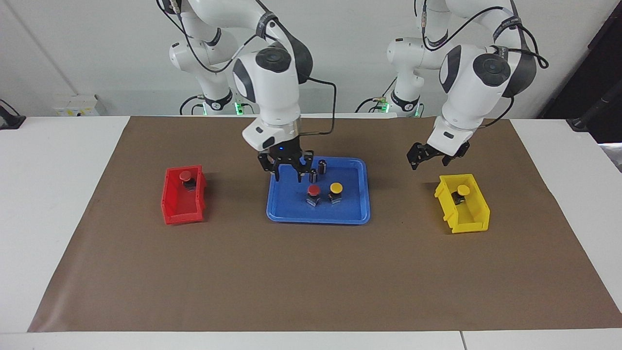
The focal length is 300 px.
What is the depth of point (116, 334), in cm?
76.8
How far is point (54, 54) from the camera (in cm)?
162.4
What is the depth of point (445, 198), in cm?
97.7
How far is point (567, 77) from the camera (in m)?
1.896
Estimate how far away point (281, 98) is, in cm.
57.9
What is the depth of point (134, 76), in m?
1.767
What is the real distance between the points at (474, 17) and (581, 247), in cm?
78.9
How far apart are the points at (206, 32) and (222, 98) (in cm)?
30.8
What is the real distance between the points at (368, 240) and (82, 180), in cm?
99.9
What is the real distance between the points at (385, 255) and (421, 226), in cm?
16.2
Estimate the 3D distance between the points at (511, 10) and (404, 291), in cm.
74.1
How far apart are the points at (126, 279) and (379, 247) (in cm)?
74.3
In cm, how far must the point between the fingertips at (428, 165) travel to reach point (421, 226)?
23.0
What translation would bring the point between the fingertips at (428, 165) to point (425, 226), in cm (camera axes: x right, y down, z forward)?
4.0, 19.3, 12.1
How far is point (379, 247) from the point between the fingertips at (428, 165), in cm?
28.9
